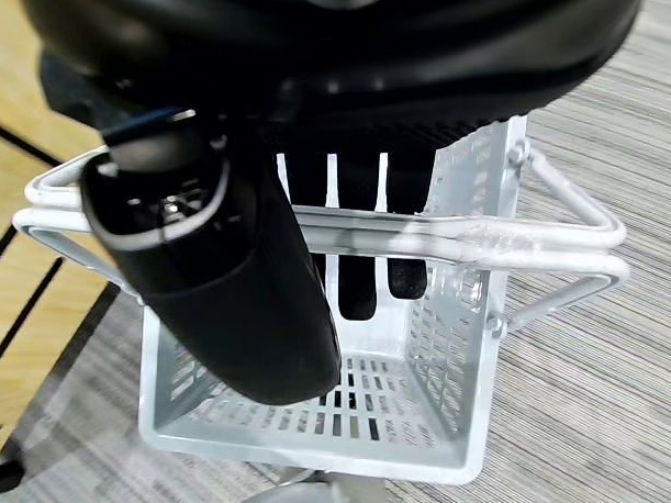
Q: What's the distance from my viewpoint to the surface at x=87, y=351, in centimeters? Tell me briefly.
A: Along the camera's viewing axis, the surface at x=87, y=351 is 69.0 centimeters out.
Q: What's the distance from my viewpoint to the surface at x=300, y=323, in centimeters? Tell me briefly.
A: Along the camera's viewing axis, the surface at x=300, y=323 is 7.2 centimeters out.
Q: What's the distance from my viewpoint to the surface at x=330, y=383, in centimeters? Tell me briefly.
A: Along the camera's viewing axis, the surface at x=330, y=383 is 9.2 centimeters out.
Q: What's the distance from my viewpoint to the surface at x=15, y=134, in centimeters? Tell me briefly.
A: Along the camera's viewing axis, the surface at x=15, y=134 is 38.8 centimeters out.
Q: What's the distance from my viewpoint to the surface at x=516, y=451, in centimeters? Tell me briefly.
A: Along the camera's viewing axis, the surface at x=516, y=451 is 50.5 centimeters out.
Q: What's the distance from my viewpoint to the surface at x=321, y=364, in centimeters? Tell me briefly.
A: Along the camera's viewing axis, the surface at x=321, y=364 is 8.4 centimeters out.
